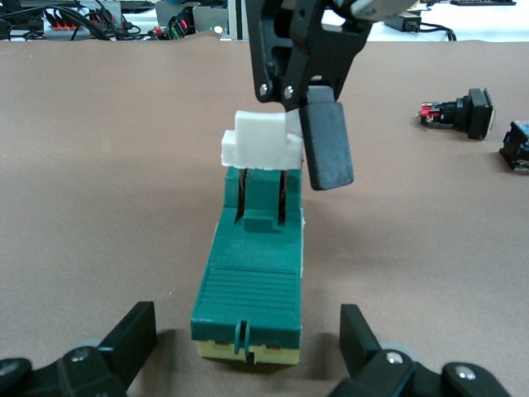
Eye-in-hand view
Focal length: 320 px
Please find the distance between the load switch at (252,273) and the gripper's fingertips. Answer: 0.038 metres
